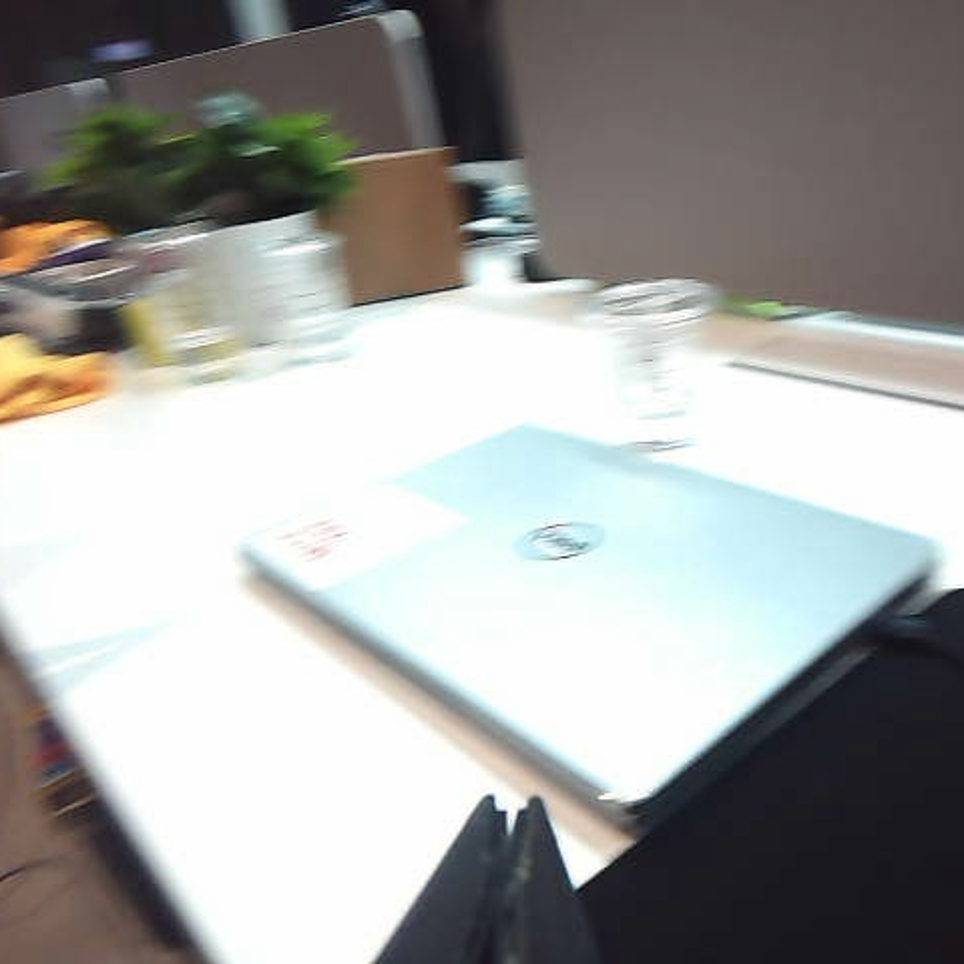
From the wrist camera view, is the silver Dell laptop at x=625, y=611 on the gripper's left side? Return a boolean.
false
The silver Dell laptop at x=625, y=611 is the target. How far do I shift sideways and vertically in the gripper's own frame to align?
right by 1.5 cm / down by 18.8 cm
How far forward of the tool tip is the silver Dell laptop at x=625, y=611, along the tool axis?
26.2 cm
